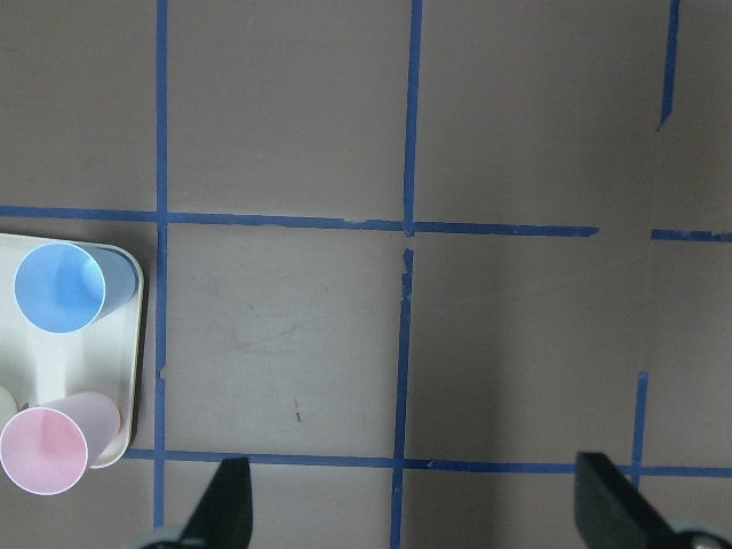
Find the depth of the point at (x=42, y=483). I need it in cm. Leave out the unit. 45.6
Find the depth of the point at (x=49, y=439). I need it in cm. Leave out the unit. 48.7
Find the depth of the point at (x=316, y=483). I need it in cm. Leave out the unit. 53.9
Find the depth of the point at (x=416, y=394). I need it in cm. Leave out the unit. 53.1
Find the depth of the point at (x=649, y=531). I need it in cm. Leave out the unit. 11.0
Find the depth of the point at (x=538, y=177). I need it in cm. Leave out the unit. 51.2
